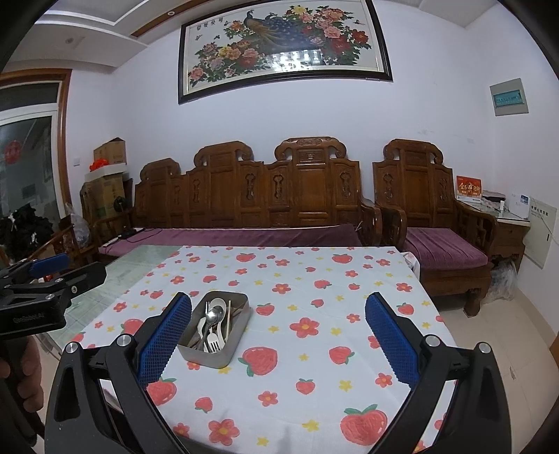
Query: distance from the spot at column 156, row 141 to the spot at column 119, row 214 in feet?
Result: approx. 2.6 feet
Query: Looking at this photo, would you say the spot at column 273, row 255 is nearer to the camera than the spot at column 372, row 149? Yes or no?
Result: yes
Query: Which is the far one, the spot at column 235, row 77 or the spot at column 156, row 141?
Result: the spot at column 156, row 141
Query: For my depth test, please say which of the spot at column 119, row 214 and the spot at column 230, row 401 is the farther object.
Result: the spot at column 119, row 214
